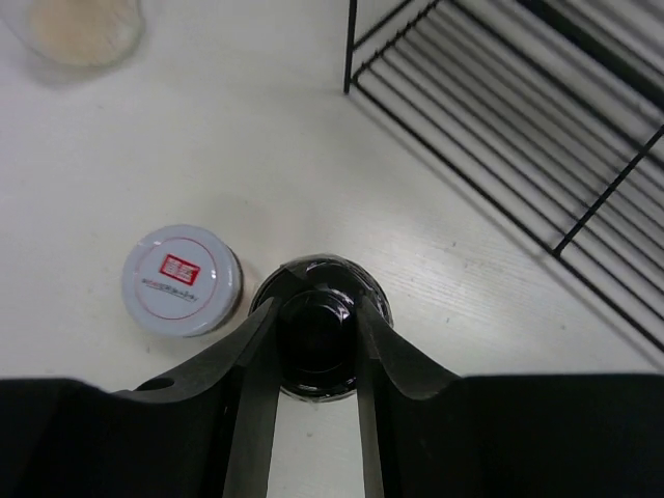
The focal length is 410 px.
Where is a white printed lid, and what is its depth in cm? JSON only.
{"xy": [181, 274], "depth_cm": 21.8}
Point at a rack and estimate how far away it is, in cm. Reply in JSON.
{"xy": [531, 95], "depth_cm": 35.0}
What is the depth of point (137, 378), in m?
0.30
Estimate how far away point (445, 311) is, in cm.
30.9
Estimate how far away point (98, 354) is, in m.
0.30
